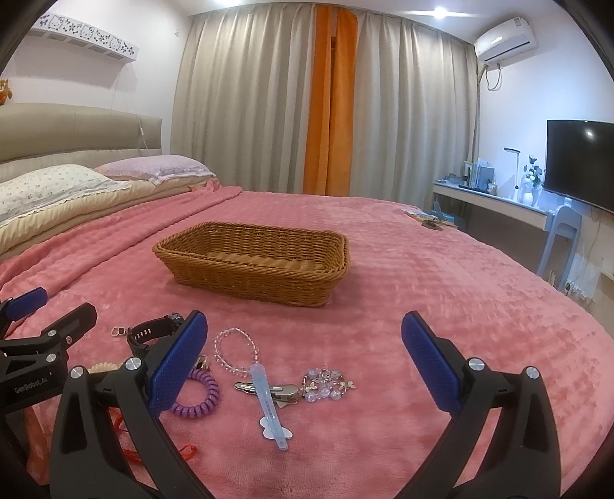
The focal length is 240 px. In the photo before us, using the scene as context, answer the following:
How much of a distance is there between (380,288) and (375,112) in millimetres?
2059

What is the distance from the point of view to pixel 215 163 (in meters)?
2.038

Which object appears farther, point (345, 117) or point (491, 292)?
point (345, 117)

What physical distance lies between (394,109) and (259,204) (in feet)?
5.606

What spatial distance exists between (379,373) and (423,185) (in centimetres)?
226.0

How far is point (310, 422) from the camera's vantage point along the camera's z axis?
0.146 meters

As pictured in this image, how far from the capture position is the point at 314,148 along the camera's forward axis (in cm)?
197.4

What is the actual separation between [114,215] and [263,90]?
183.9cm

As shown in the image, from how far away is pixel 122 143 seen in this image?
1085 mm

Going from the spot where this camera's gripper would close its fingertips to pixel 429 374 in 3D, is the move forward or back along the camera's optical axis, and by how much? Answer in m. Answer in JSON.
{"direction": "back", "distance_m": 0.058}

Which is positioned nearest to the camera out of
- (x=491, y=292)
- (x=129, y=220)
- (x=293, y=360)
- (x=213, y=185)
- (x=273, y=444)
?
(x=273, y=444)

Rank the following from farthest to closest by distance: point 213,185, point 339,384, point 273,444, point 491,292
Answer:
point 213,185, point 491,292, point 339,384, point 273,444

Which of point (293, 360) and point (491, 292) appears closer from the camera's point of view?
point (293, 360)

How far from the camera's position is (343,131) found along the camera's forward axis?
1920 millimetres

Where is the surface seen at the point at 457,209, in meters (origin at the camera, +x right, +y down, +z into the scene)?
(1.567, -0.415, 2.068)

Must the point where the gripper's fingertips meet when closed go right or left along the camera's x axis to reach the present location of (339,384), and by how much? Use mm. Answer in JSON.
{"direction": "right", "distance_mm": 28}

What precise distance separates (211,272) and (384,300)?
0.247 metres

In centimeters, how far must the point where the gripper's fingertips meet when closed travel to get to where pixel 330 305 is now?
18.9

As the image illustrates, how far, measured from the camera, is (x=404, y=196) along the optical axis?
208.0 centimetres

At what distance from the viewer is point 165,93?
1622mm

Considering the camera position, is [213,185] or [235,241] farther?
[213,185]

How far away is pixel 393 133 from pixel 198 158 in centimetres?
185.9

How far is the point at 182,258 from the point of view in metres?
0.284

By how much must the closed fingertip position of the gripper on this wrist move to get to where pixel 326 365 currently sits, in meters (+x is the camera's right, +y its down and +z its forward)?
(0.019, 0.076, 0.079)

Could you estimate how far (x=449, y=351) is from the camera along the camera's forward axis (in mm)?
68

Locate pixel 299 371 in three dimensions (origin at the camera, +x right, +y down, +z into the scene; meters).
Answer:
(-0.006, 0.114, 0.200)

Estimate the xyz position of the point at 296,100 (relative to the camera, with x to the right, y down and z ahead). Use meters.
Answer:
(-0.085, -1.337, 1.822)
